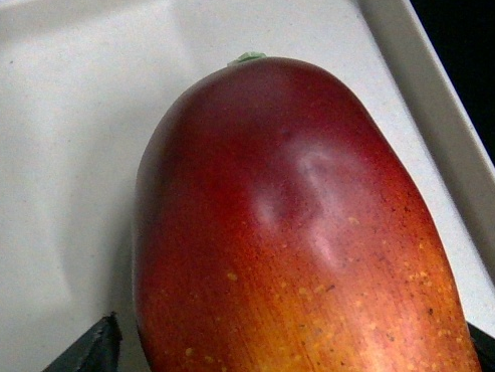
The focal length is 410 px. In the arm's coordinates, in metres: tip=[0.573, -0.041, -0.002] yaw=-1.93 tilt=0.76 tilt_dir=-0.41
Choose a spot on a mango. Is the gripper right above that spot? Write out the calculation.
Mango: pixel (306, 280)
Going straight down, the gripper lands at: (271, 320)
Offset right in the image ≈ 0.002 m
Offset up in the image ≈ 0.006 m
Image right, in the arm's axes = (cos(yaw), sin(yaw)) = (cos(-1.93), sin(-1.93)) = (-0.352, -0.936)
Image up, in the arm's axes = (-sin(yaw), cos(yaw)) = (0.936, -0.352)
Move = offset right · image right + offset up · image up = 0.002 · (-0.352, -0.936) + 0.006 · (0.936, -0.352) = (0.005, -0.004) m
Goal = tip + move = (0.573, -0.041) + (0.005, -0.004) = (0.578, -0.045) m
Length of the move = √(0.005² + (-0.004)²) = 0.006 m
Lined up (within 0.02 m)? 0.006 < 0.02, so yes
